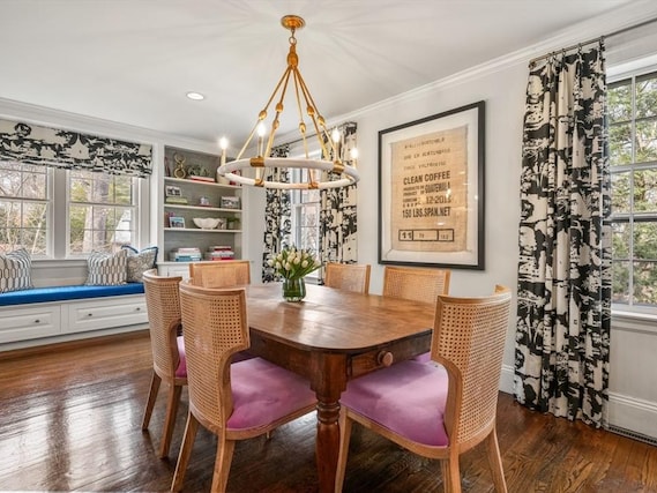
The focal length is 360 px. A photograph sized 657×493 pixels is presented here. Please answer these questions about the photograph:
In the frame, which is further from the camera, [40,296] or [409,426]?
[40,296]

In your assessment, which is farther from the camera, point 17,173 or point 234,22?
point 17,173

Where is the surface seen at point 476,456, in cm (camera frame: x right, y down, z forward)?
(78, 111, 187)

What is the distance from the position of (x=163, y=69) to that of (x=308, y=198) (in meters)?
2.24

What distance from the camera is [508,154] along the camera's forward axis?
264cm

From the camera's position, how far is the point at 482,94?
280 cm

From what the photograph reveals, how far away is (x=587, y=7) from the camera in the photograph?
6.70ft

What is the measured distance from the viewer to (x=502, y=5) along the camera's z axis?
2.04 meters

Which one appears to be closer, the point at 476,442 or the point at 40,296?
the point at 476,442

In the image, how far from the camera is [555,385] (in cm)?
231

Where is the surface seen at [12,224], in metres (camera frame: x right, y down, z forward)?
(-3.43, -0.24, 4.03)

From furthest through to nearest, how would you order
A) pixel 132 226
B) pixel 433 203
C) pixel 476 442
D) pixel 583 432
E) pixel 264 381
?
pixel 132 226, pixel 433 203, pixel 583 432, pixel 264 381, pixel 476 442

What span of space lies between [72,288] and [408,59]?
13.6 ft

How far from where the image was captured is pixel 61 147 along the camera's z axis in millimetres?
4125

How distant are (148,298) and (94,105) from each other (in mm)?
2866

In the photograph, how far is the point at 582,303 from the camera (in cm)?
219

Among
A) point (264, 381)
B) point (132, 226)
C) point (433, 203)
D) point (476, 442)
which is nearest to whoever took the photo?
point (476, 442)

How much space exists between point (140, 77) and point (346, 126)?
1919 mm

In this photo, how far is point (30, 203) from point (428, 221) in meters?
4.33

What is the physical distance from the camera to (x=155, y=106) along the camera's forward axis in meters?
3.79

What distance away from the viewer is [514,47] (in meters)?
2.50

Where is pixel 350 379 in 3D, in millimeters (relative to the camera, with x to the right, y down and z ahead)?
(84, 498, 1342)

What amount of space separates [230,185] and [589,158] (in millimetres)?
4510
